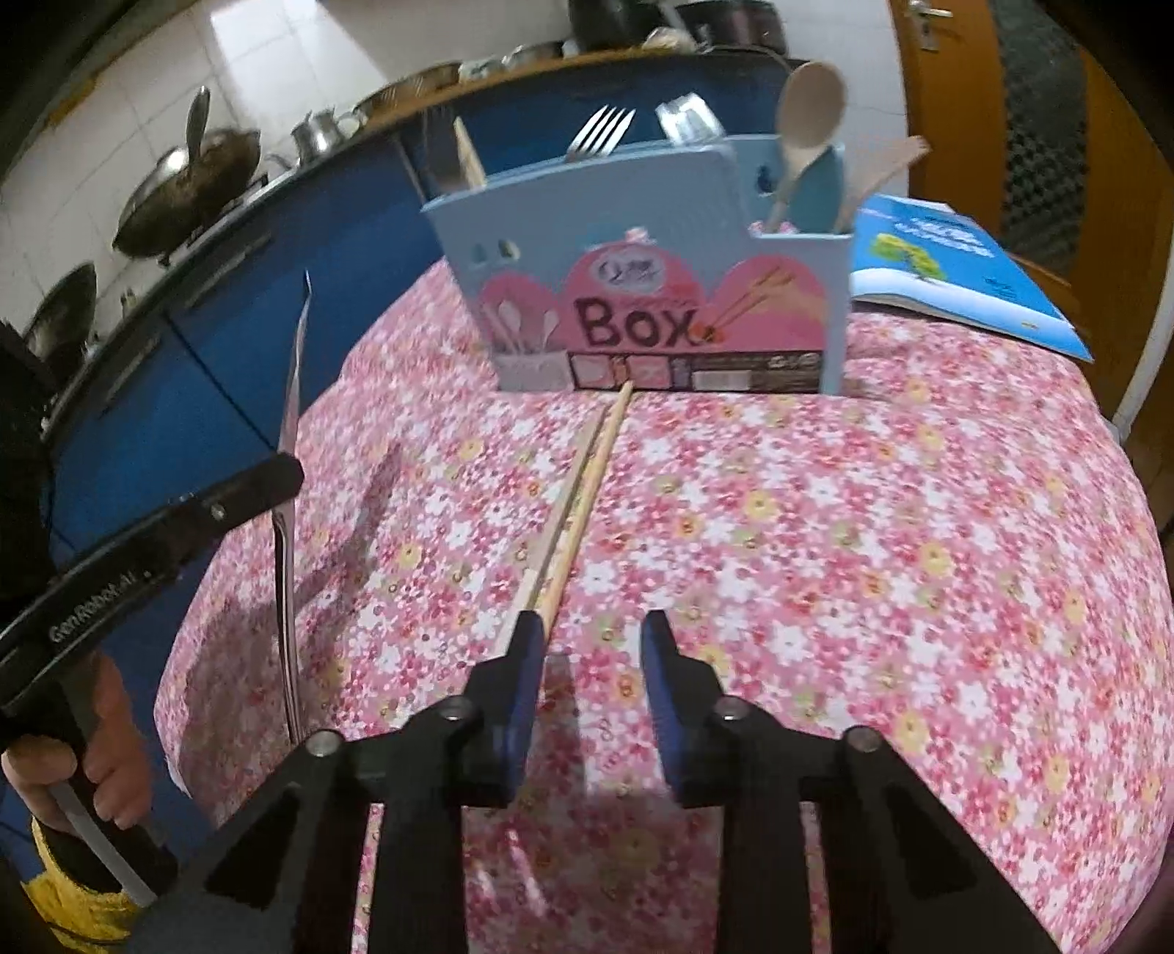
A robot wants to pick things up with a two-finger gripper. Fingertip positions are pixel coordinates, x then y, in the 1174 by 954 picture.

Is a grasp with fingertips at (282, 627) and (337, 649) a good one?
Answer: Yes

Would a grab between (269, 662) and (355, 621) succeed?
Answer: Yes

